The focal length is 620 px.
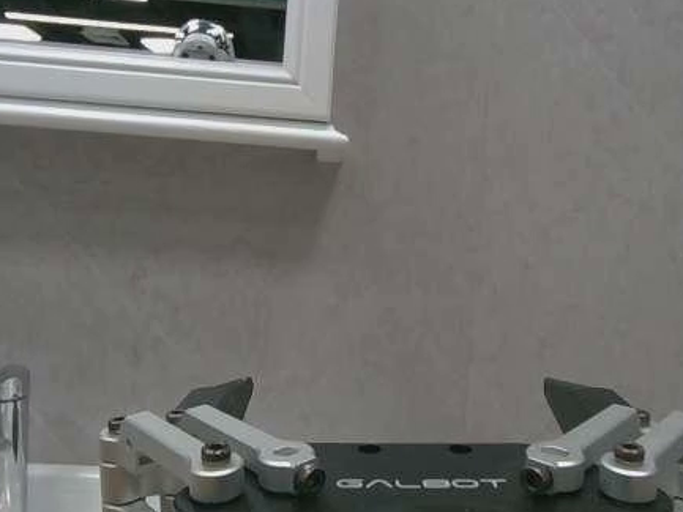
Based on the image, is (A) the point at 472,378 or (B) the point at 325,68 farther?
(A) the point at 472,378

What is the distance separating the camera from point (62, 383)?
0.69 metres

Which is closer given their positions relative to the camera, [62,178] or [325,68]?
[325,68]

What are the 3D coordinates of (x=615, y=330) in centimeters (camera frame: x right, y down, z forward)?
(31.8, 8.6, 69.5)

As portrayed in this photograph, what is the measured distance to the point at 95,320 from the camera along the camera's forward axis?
2.235ft

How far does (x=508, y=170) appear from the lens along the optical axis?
2.233 ft

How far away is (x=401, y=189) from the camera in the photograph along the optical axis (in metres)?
0.68

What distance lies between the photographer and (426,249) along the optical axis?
26.93 inches

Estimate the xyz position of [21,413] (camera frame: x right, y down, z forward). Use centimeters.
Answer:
(-31.1, 15.4, 61.1)

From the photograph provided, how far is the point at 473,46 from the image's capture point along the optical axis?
2.200ft

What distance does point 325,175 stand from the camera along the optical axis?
0.68 m

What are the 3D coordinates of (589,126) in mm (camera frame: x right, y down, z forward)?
(281, -147, 680)

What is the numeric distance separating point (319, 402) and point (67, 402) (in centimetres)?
27.6

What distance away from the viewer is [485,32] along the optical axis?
67.0 cm

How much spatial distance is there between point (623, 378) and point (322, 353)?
0.35m

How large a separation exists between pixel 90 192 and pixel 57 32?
16.5 cm

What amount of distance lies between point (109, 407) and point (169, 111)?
33.9 centimetres

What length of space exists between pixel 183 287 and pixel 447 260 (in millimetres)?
292

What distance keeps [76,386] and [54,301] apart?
9.6cm

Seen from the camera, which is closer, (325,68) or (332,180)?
(325,68)

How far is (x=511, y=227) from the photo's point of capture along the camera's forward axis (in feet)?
2.25
